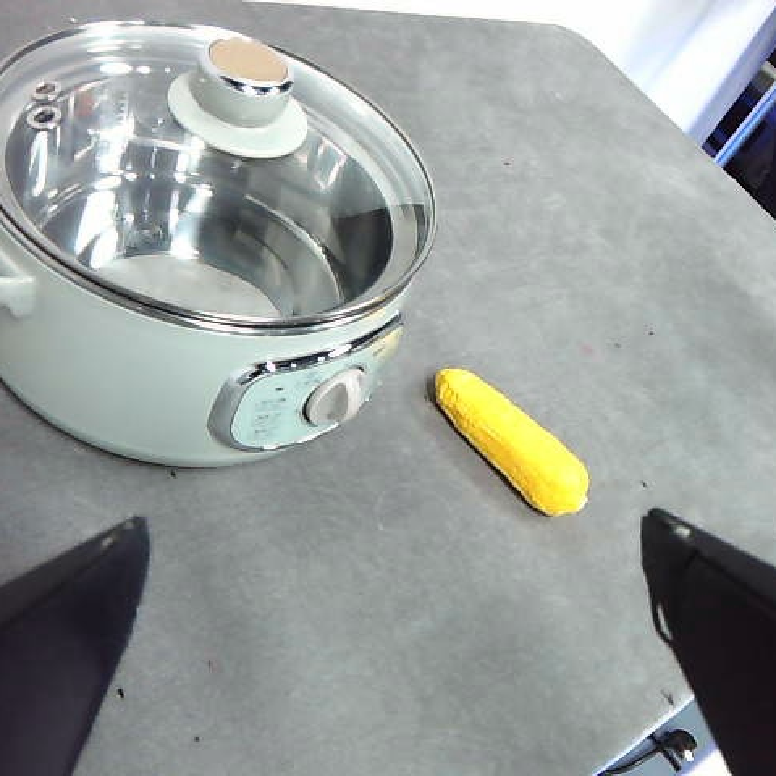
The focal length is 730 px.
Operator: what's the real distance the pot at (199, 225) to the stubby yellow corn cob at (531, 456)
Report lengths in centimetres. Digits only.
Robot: 28
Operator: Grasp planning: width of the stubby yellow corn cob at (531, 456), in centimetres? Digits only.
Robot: 4
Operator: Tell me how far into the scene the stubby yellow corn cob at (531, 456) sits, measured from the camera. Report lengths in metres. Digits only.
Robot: 0.49
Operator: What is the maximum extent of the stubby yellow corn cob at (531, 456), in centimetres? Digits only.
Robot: 13
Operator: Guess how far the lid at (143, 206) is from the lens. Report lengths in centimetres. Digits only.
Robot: 48
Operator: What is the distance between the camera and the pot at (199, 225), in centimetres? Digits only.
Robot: 51
